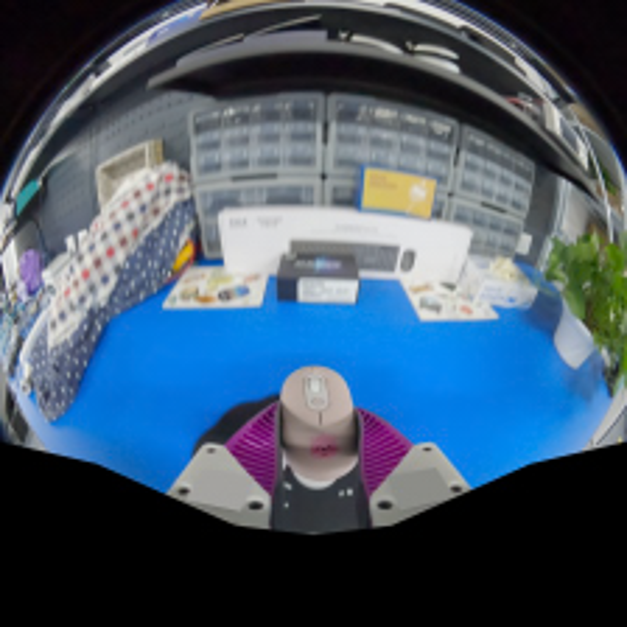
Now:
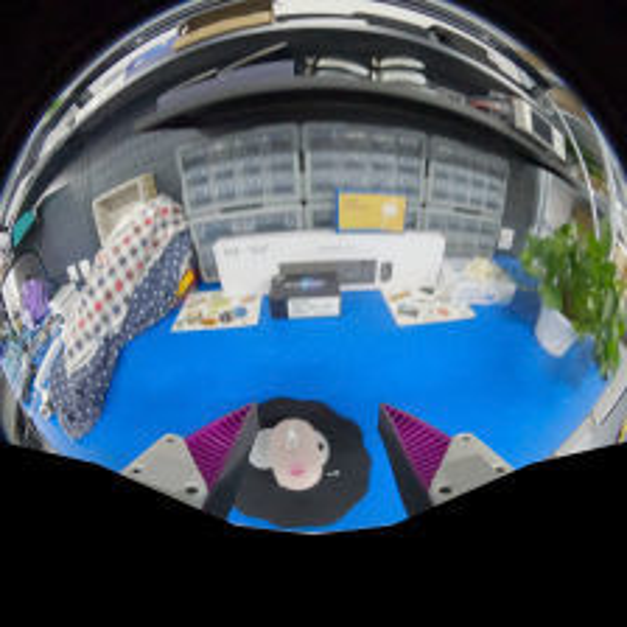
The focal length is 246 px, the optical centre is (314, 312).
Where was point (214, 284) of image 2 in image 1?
[215, 260]
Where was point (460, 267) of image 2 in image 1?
[485, 264]
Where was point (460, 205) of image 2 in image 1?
[487, 200]
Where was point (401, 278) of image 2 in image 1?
[423, 269]
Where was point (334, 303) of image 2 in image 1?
[351, 288]
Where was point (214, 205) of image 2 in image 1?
[224, 172]
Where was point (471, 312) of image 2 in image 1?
[494, 313]
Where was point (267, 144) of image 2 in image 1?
[289, 111]
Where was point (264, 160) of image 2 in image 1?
[284, 128]
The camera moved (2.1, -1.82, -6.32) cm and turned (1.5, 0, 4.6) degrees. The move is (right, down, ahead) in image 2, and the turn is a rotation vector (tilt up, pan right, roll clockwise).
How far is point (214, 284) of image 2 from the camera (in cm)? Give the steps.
Match in image 1: (215, 260)
Lens distortion: too large to triangulate
Depth ~ 64.3 cm
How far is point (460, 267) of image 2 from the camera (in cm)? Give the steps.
Match in image 1: (485, 264)
Lens distortion: too large to triangulate
Depth ~ 53.1 cm
